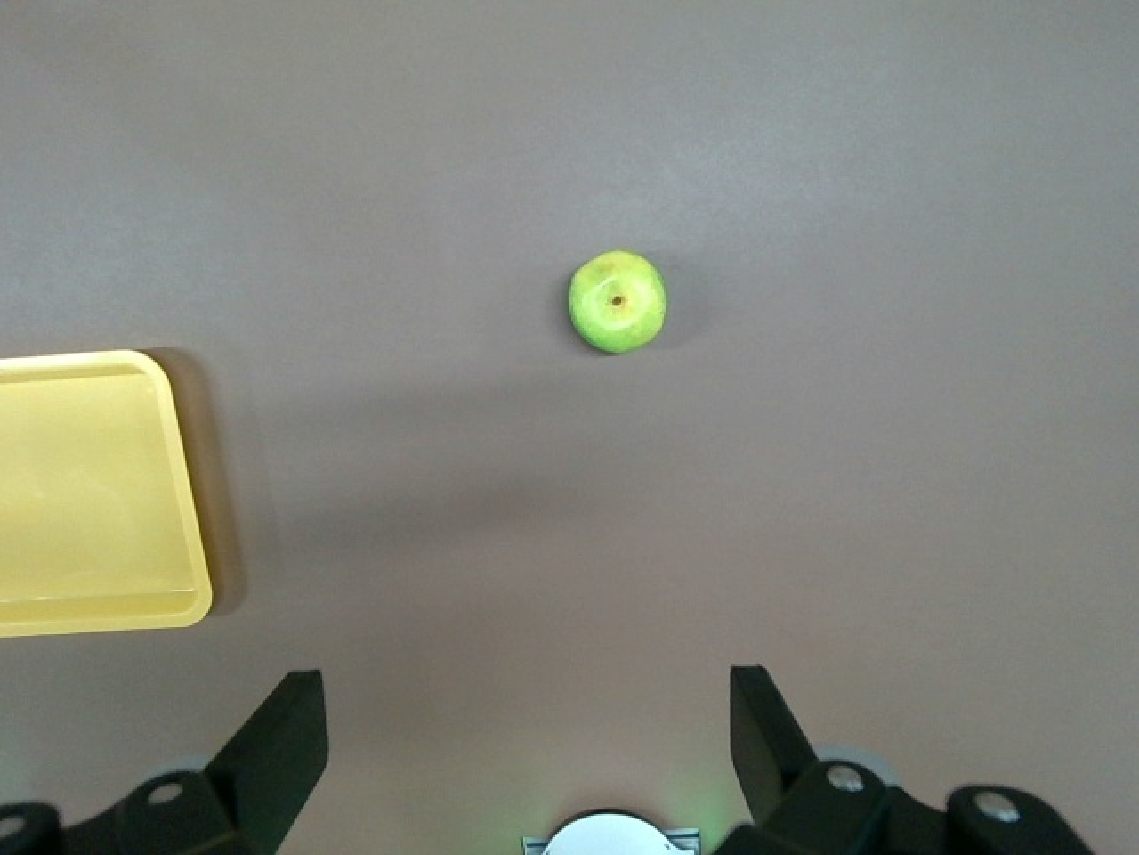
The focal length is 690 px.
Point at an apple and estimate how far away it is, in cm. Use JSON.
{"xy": [618, 298], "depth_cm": 52.9}
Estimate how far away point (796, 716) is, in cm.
67.5
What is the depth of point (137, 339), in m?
0.62
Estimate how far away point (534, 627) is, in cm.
66.5
